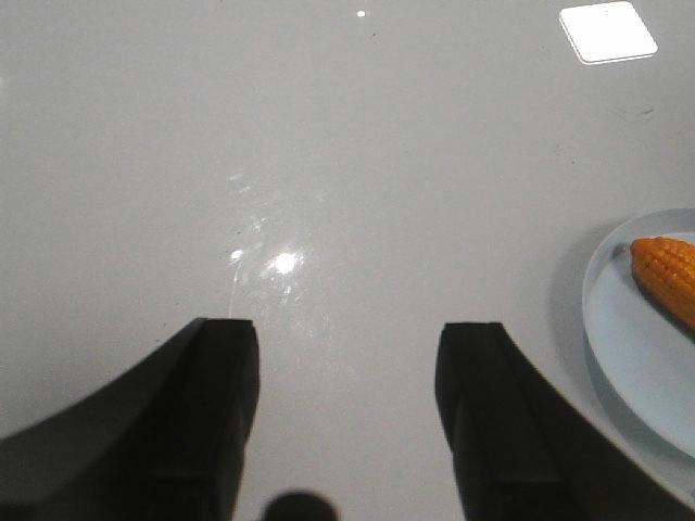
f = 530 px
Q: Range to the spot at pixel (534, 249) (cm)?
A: 40.3
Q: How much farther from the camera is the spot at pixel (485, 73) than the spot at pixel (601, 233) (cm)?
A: 9.5
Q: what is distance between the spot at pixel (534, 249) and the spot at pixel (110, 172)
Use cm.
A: 35.6
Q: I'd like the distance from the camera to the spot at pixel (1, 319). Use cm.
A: 39.4
